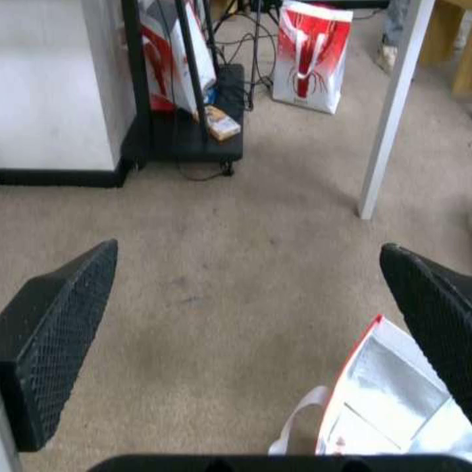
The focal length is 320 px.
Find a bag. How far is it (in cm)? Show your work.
Position in the image: (312, 31)
Edges: (277, 52), (344, 62)
Size in pixels = √((344 - 277)² + (62 - 52)²) = 68 px
Real size ≈ 28.1 cm
Distance = focal length · real size / size in pixels = 320 · 28.1 / 68 = 132.2 cm
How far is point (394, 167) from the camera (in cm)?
114.5
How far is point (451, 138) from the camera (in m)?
1.286
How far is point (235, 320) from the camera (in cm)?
74.5
